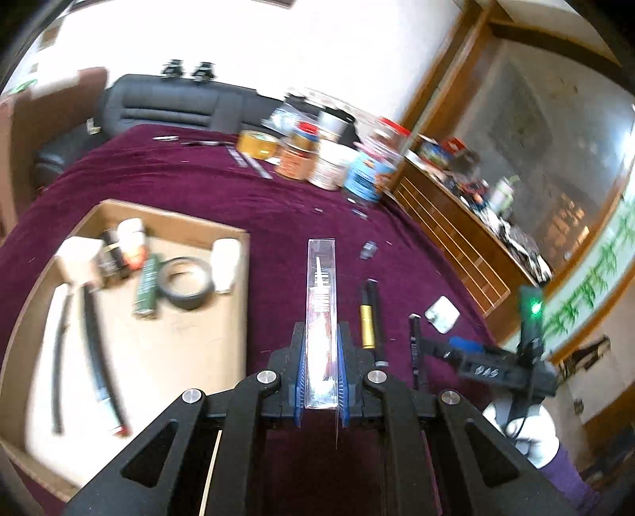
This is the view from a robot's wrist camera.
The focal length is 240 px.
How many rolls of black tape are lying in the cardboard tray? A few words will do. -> one roll
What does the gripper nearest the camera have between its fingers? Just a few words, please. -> a clear, narrow plastic case
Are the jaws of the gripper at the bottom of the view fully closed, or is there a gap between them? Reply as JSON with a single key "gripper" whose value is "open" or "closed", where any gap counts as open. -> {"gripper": "open"}
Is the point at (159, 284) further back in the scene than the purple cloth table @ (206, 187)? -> No
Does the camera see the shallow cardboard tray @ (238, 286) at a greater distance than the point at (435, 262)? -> No
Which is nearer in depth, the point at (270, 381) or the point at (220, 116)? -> The point at (270, 381)
